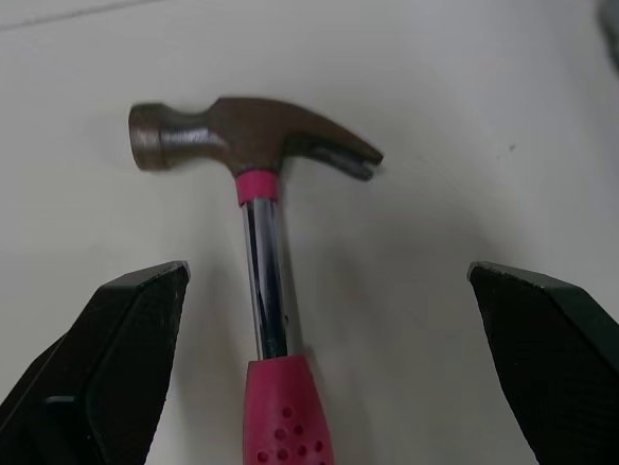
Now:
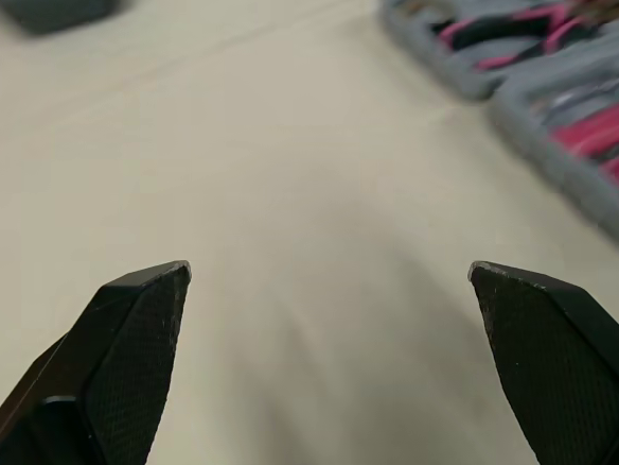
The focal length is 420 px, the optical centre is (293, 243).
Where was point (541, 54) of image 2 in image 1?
out of view
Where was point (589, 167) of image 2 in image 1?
out of view
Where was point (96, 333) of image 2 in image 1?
on the gripper
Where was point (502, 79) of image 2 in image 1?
out of view
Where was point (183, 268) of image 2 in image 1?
on the gripper
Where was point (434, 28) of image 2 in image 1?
out of view
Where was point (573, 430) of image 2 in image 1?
on the gripper
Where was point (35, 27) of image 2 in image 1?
out of view
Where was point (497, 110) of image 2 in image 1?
out of view
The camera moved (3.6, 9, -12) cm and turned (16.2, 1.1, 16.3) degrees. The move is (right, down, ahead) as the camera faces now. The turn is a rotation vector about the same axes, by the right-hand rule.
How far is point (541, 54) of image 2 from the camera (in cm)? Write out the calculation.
Same point in image 1: out of view, so can't triangulate
Estimated depth ~ 25.8 cm
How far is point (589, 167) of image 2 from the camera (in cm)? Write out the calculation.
Same point in image 1: out of view, so can't triangulate
Estimated depth ~ 19.8 cm
